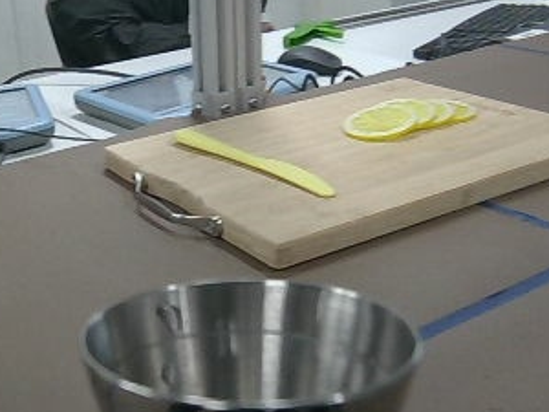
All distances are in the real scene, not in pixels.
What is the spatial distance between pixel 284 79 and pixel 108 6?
0.581 metres

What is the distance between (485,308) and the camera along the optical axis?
18.40 inches

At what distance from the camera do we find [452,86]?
0.874 m

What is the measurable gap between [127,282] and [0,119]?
66.6cm

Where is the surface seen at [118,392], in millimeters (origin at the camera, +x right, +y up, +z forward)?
(-35, -42, 188)

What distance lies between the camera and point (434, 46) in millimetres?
1435

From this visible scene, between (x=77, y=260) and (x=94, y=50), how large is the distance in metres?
1.154

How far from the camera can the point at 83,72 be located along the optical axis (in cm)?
138.9

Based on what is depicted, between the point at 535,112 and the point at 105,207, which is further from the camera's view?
the point at 535,112

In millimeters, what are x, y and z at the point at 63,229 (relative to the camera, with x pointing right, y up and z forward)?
(-144, -16, 569)

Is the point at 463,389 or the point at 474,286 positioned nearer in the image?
the point at 463,389

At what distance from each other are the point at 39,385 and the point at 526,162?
1.243ft

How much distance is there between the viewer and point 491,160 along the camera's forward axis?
625 mm

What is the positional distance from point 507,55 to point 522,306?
0.583 metres

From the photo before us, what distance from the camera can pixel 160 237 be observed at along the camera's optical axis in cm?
55.7

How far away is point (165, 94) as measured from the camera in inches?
46.44

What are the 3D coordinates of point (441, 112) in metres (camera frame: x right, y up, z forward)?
(0.135, 0.076, 0.711)

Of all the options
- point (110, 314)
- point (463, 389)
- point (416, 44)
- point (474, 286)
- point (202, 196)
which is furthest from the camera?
point (416, 44)

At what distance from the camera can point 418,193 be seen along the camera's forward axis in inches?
22.52

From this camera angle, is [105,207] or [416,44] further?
[416,44]

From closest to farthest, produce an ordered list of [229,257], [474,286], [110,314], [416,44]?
1. [110,314]
2. [474,286]
3. [229,257]
4. [416,44]

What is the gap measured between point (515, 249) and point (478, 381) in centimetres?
14.6

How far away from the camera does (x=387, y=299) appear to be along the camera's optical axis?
0.475m
